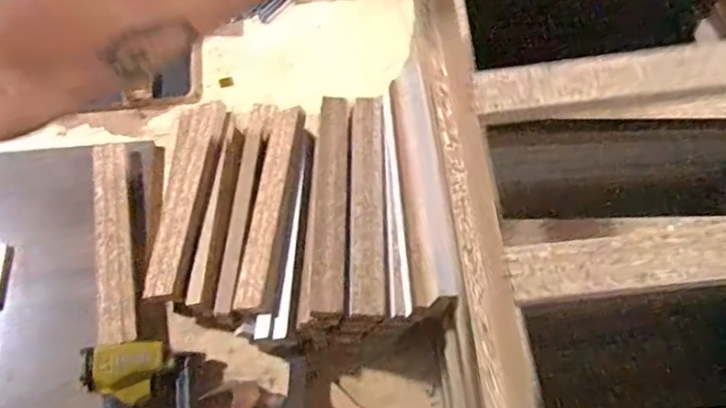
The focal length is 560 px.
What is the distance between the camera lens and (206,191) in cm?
78.0

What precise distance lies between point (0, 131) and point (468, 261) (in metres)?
0.314

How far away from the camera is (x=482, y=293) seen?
0.390 meters

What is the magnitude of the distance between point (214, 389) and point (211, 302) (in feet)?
0.356

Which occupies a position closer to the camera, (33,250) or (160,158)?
(33,250)

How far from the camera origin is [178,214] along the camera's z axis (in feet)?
2.506

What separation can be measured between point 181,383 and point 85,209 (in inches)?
12.07

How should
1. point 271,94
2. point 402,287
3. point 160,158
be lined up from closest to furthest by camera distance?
point 402,287 < point 160,158 < point 271,94

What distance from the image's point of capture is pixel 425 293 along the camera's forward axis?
61.2 centimetres

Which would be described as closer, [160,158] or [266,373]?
[266,373]

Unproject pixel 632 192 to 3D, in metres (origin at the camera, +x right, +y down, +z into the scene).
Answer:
(0.315, -0.013, 0.658)

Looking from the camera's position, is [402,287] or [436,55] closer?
[436,55]

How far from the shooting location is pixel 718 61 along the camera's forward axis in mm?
442

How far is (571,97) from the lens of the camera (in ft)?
1.437

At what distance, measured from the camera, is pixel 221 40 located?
98.7 cm

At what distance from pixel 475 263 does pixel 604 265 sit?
8.8 centimetres

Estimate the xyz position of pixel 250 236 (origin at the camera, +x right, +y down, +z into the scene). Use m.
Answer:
(-0.150, 0.043, 0.749)

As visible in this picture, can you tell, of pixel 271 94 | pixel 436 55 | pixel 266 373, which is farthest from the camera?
pixel 271 94

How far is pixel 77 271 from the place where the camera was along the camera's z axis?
30.31 inches

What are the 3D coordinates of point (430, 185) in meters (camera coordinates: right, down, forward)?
(0.079, -0.022, 0.655)

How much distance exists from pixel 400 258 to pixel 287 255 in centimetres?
15.0

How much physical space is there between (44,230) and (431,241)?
1.801 ft

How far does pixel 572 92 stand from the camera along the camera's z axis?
1.428 ft
